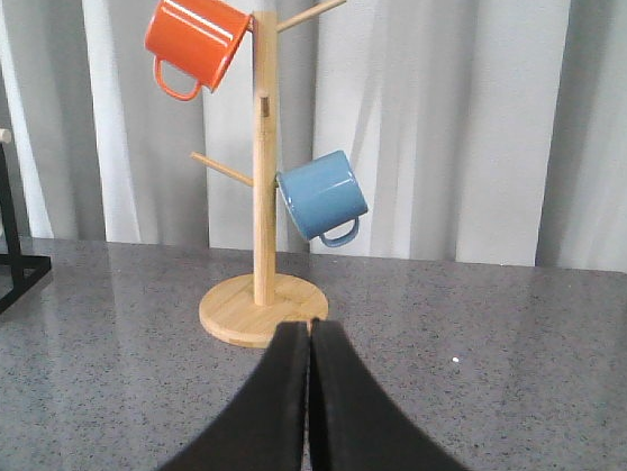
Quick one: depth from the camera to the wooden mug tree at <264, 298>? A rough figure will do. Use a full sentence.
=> The distance from the camera to the wooden mug tree at <264, 298> is 55 cm.
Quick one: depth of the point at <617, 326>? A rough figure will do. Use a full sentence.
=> The distance from the camera to the point at <617, 326> is 56 cm.
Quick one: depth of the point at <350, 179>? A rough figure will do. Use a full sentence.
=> The distance from the camera to the point at <350, 179> is 50 cm.
